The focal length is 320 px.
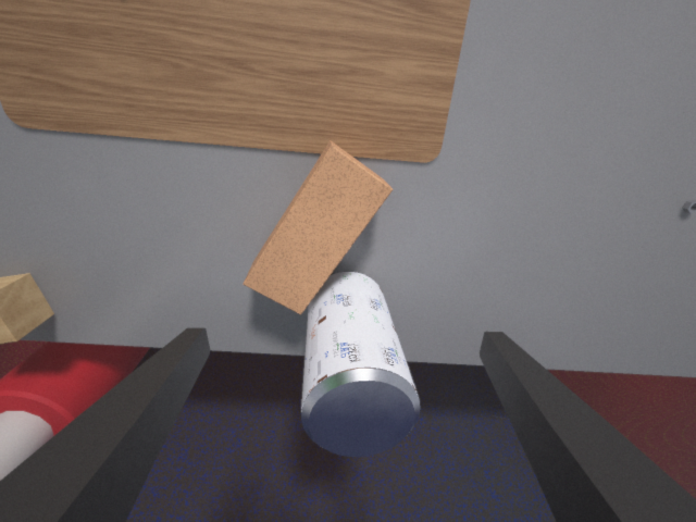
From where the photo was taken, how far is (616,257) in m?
0.29

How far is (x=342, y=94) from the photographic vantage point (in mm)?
217

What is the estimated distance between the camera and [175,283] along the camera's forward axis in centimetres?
26.6

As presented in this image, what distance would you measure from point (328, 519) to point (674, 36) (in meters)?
0.53

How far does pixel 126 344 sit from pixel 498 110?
35.8cm

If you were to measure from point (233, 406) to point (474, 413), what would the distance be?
0.39m

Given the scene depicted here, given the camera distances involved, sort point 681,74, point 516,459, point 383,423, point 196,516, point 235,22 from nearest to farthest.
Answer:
point 383,423 < point 235,22 < point 681,74 < point 196,516 < point 516,459

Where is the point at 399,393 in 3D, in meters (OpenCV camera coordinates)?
(0.027, 0.069, 0.168)

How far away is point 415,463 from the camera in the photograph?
0.45 metres

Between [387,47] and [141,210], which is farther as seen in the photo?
[141,210]

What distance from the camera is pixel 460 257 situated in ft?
0.91

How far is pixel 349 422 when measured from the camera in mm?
174

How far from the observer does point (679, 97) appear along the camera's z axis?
236 mm

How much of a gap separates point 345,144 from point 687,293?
0.36 metres

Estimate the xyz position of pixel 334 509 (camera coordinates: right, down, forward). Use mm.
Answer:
(-16, 294, 382)

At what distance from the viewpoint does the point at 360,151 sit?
233mm

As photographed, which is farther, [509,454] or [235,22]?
[509,454]
